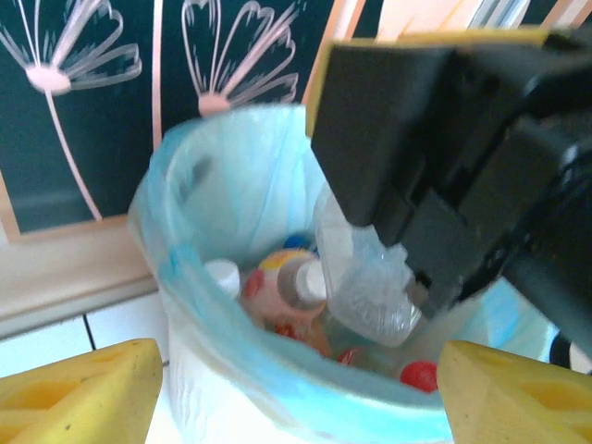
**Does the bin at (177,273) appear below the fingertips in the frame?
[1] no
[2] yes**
1

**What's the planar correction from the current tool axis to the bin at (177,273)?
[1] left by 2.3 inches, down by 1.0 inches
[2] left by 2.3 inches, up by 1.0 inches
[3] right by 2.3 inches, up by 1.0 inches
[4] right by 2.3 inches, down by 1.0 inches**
1

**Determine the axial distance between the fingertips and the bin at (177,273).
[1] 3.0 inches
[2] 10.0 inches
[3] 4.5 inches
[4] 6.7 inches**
1

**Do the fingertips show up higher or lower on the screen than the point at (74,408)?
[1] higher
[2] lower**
1

